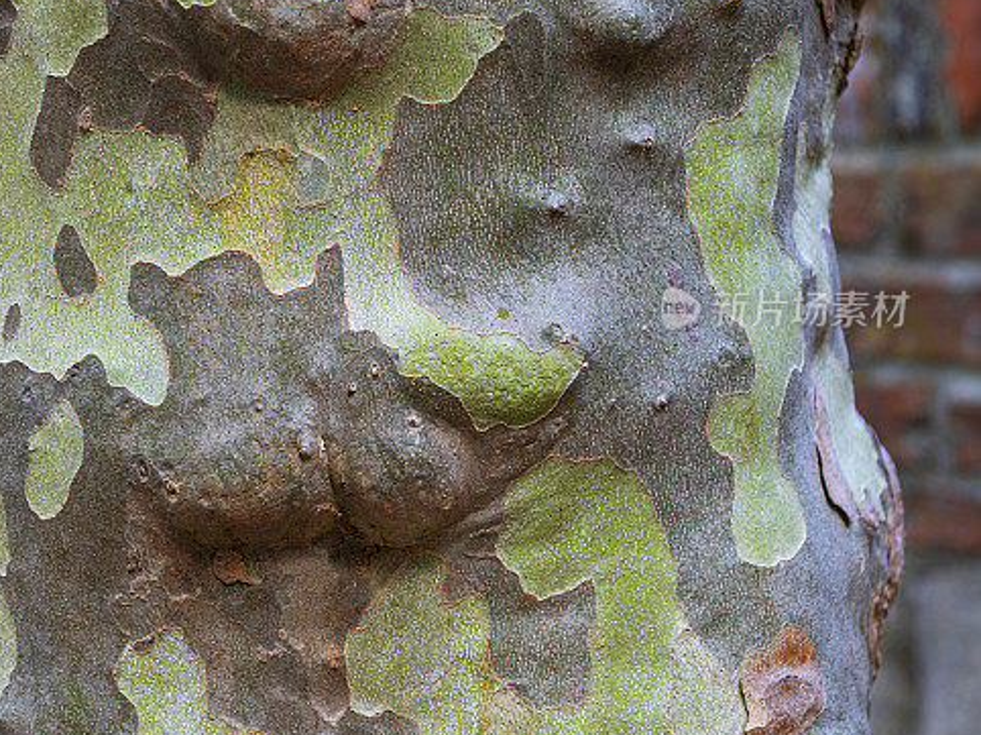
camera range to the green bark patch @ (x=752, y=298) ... 112.7 cm
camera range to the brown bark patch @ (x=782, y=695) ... 110.9 cm
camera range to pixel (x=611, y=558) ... 109.1 cm
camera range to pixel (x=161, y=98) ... 107.3 cm
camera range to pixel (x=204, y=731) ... 108.2 cm
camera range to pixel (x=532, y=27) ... 107.8 cm
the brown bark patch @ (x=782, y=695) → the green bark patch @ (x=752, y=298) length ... 16.3 cm
